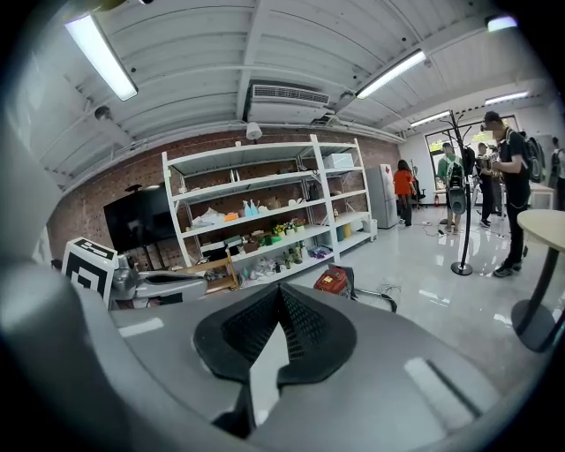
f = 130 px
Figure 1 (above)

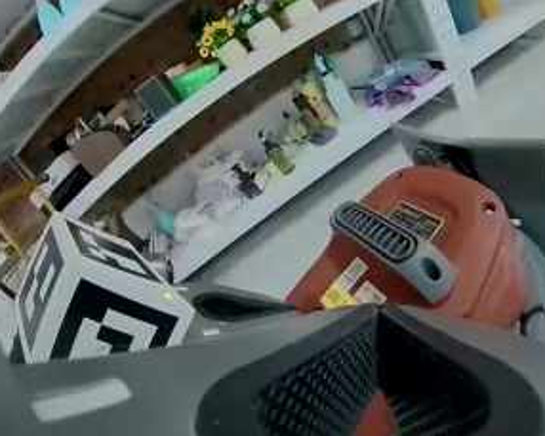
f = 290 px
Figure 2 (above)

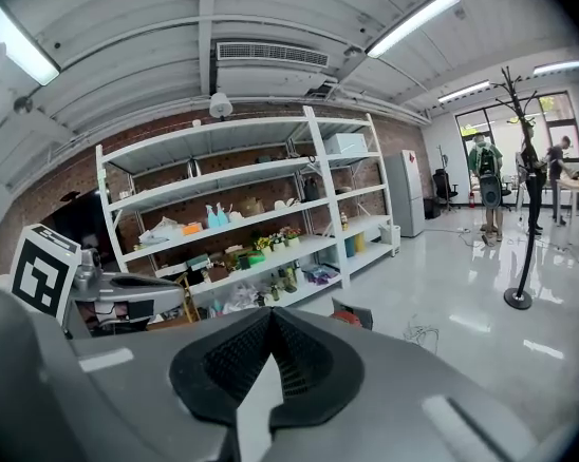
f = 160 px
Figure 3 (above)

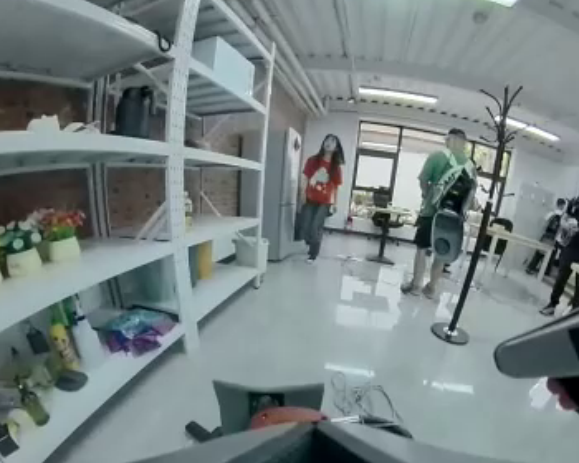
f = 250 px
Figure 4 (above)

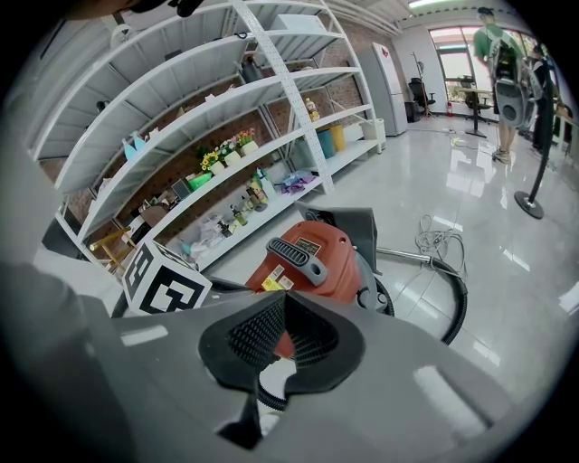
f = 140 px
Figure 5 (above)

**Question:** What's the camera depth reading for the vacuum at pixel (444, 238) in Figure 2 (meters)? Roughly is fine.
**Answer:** 0.2m

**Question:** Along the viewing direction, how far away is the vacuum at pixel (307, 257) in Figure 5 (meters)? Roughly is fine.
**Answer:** 0.2m

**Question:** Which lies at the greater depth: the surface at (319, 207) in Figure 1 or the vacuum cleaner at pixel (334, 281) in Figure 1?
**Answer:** the surface at (319, 207) in Figure 1

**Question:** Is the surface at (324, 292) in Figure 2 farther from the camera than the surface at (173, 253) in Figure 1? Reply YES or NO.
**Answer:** NO

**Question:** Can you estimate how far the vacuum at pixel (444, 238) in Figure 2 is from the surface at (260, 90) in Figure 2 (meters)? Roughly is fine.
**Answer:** 1.4m

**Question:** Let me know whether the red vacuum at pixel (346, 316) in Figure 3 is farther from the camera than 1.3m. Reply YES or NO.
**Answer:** NO

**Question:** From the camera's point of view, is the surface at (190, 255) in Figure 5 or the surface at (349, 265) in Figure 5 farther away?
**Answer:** the surface at (190, 255) in Figure 5

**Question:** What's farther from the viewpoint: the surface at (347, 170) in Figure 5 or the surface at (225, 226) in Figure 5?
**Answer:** the surface at (347, 170) in Figure 5

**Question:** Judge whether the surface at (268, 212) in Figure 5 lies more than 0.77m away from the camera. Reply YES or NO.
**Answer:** YES

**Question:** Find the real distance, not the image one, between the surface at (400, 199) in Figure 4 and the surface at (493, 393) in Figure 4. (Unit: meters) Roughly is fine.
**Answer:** 4.9m

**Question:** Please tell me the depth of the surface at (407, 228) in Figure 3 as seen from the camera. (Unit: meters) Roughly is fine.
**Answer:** 2.5m

